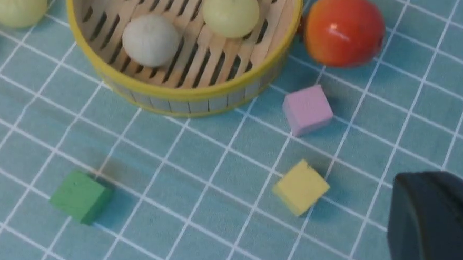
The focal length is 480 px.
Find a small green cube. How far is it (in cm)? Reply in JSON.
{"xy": [80, 198], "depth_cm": 41.5}
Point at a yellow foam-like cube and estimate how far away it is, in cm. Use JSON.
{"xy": [303, 186], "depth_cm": 42.0}
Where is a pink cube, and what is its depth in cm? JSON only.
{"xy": [307, 110], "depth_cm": 44.7}
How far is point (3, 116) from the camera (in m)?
0.476
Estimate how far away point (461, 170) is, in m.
0.464
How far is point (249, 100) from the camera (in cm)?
47.8
